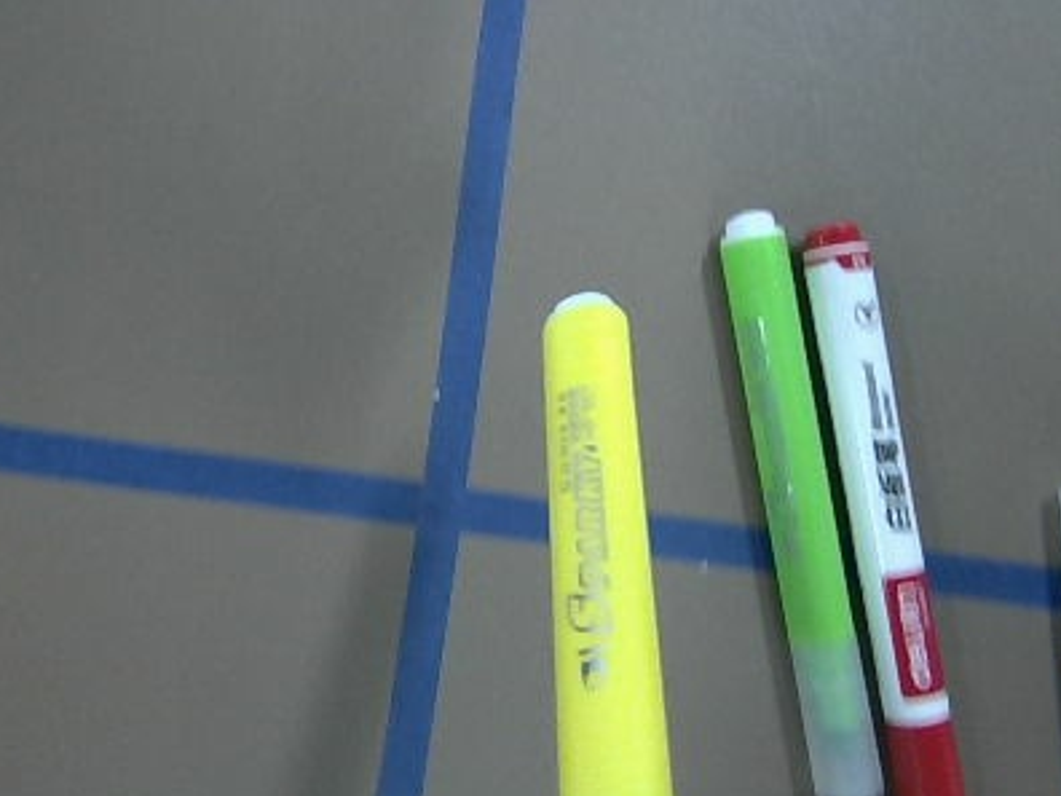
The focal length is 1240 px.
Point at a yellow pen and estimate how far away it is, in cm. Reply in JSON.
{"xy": [617, 778], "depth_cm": 15.9}
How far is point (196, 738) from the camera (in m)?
0.271
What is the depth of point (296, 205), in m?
0.286
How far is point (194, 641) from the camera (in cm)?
27.3
